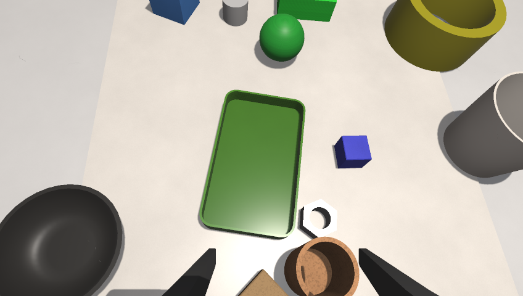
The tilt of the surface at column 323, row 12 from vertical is 0 degrees.
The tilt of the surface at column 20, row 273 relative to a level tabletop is 49 degrees.
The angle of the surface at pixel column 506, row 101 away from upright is 5 degrees.
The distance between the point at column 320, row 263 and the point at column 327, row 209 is 3.9 cm.
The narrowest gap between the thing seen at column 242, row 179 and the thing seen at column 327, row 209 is 0.6 cm.
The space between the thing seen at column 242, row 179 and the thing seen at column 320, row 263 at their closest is 1.0 cm.
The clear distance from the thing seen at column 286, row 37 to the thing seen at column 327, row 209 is 13.4 cm.
